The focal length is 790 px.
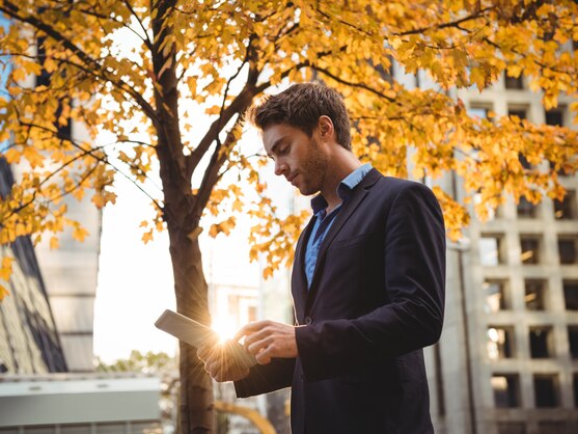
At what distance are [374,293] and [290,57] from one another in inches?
209

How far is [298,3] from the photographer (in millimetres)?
5515

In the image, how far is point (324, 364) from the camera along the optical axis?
2.63 metres

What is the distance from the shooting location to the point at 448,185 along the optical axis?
1582 inches

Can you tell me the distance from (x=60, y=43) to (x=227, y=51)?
1449mm

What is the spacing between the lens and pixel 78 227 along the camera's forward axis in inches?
355

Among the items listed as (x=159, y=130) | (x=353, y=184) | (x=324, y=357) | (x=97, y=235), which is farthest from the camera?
(x=97, y=235)

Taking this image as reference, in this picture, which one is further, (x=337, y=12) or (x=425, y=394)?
(x=337, y=12)

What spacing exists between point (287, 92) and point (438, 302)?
43.8 inches

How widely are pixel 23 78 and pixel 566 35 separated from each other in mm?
5986

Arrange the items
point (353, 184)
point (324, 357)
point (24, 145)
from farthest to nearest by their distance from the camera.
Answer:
point (24, 145), point (353, 184), point (324, 357)

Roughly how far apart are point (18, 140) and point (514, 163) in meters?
5.11

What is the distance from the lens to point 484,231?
39.5 meters

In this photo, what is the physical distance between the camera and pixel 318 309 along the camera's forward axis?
2.88 metres

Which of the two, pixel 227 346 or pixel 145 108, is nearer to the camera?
pixel 227 346

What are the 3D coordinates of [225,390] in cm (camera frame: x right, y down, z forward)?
(-354, 972, 4405)

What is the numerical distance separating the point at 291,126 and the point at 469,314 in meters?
36.5

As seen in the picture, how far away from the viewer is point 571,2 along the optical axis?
22.4 feet

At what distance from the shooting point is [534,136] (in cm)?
832

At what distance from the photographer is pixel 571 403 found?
1430 inches

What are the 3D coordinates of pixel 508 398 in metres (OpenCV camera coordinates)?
(10.43, 8.59, 37.30)

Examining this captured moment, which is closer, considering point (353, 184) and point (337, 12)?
point (353, 184)

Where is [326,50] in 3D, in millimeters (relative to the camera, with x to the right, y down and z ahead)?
(365, -1628, 7698)
